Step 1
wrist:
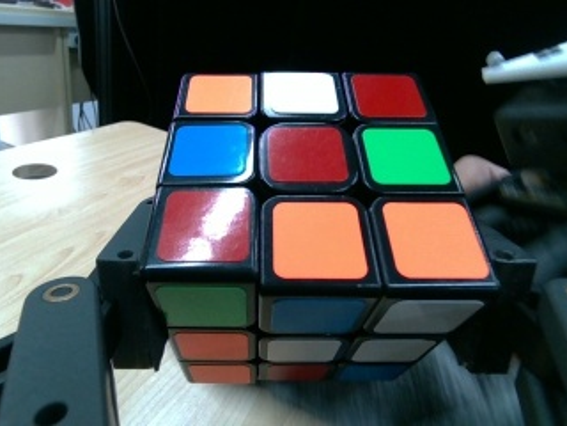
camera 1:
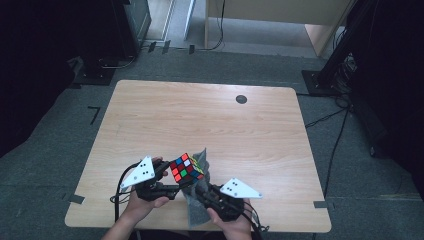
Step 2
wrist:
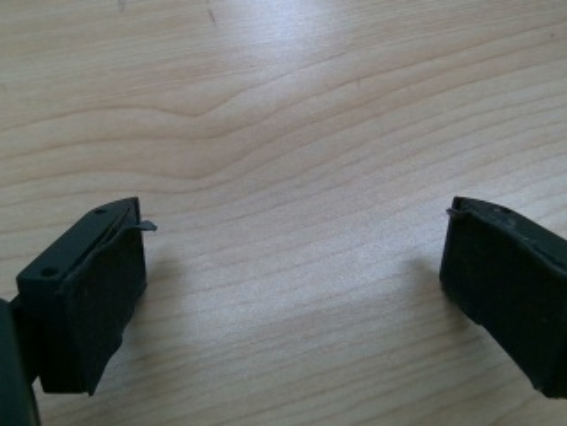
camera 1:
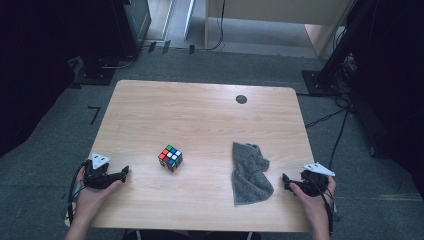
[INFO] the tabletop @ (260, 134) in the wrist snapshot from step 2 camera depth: 13 cm
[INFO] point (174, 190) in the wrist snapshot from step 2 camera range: 12 cm
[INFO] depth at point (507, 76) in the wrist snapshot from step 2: 14 cm
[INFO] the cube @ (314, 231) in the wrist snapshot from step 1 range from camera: 7 cm
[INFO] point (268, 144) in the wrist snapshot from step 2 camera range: 12 cm
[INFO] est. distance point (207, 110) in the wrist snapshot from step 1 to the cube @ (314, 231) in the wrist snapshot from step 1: 4 cm
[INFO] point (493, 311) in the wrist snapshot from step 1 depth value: 8 cm
